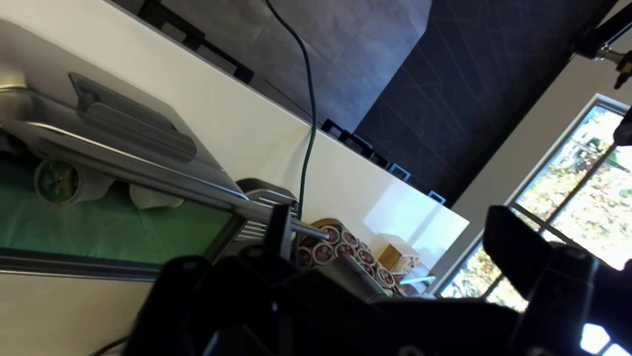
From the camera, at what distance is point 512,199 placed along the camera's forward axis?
9.685 feet

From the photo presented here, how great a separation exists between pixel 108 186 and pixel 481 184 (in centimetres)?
312.3

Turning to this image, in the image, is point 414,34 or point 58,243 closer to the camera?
point 58,243

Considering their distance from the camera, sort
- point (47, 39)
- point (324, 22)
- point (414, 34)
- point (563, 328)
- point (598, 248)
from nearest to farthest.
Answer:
point (563, 328)
point (47, 39)
point (324, 22)
point (414, 34)
point (598, 248)

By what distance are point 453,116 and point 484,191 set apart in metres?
0.847

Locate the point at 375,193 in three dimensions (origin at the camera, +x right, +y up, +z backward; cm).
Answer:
(15.2, -3.8, -98.4)

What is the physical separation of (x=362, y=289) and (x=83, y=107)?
1.433 ft

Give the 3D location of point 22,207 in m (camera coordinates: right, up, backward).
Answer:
(-0.253, -0.024, -0.310)

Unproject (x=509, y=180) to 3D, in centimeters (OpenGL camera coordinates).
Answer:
(155.0, -0.8, -294.9)

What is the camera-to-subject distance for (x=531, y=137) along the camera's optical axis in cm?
291.2

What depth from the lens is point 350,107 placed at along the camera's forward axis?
6.412 feet

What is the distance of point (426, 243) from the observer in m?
1.476

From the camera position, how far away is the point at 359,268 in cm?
59.5

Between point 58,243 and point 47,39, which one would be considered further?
point 47,39

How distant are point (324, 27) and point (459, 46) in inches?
39.83

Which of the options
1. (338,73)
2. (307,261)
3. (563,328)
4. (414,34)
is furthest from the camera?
(414,34)

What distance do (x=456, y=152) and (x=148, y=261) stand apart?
286.7 cm

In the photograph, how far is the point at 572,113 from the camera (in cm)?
277.7

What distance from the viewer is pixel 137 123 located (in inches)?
13.48

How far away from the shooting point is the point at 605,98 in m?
2.666

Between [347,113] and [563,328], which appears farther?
[347,113]

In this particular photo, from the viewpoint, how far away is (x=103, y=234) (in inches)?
13.80

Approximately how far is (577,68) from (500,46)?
898mm
